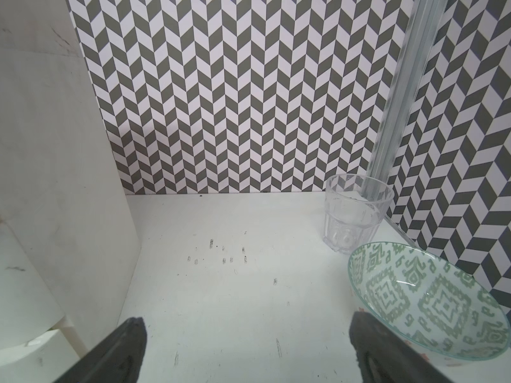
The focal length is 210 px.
The remaining forward travel before the fingers are even with the green-patterned bowl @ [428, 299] is 9.5 centimetres.
Horizontally, the green-patterned bowl is offset from the gripper to the right.
